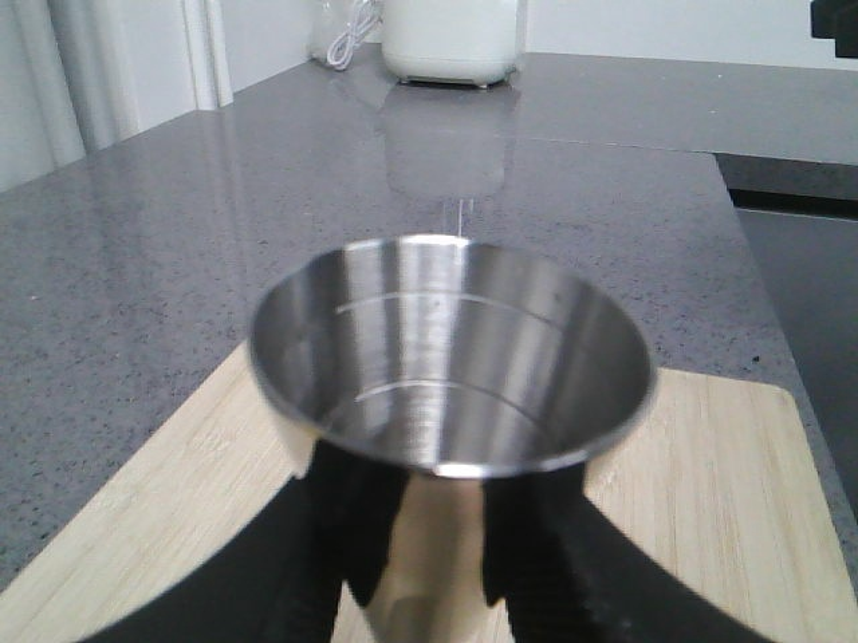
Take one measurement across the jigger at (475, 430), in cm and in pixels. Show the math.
Actual size ≈ 5.1 cm
Edge pixels: (407, 236), (533, 591)
Size in pixels = √((533 - 407)² + (591 - 236)²) = 377 px
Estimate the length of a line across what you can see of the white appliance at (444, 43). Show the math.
Actual size ≈ 20.8 cm
Edge pixels: (382, 43), (522, 43)
Size in pixels = 522 - 382 = 140 px
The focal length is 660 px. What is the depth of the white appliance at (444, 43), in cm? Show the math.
Depth = focal length × actual size / size in pixels = 660 × 20.8 / 140 = 98.1 cm
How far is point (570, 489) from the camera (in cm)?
6.9
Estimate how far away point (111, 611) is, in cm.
21.6
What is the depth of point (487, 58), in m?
0.954
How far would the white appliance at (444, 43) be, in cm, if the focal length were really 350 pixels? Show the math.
Depth = focal length × actual size / size in pixels = 350 × 20.8 / 140 = 52.0 cm
